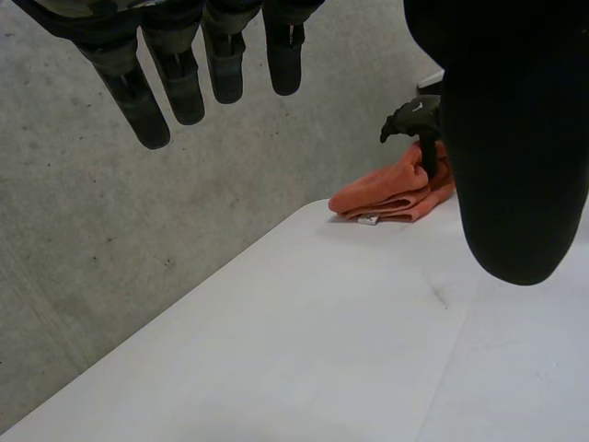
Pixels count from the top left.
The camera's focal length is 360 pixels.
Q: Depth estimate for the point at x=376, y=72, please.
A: approx. 138.9 centimeters
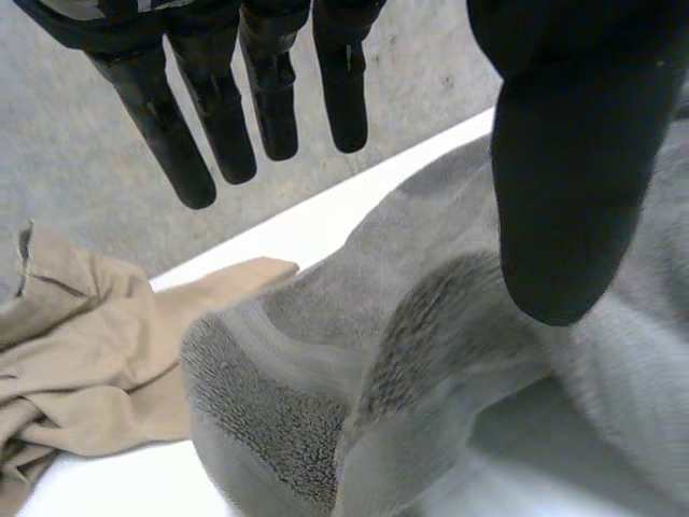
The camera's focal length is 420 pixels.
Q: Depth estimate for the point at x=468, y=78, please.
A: approx. 73.5 centimeters
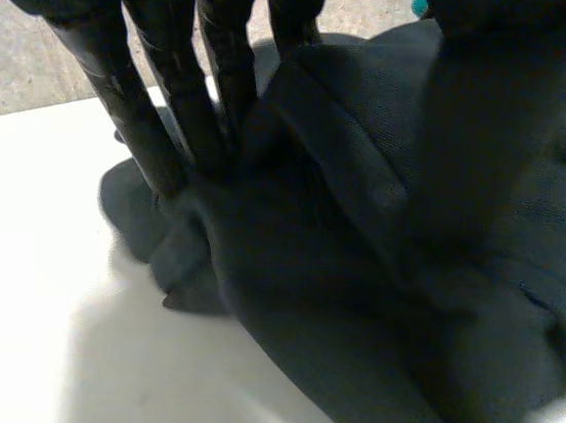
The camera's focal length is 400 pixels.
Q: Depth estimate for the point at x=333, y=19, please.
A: approx. 82.2 centimeters
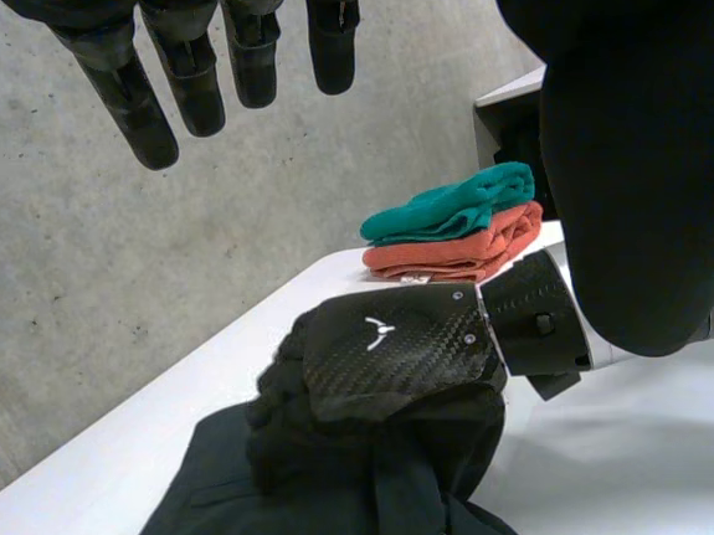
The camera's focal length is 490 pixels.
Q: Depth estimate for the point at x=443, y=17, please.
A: approx. 158.2 centimeters
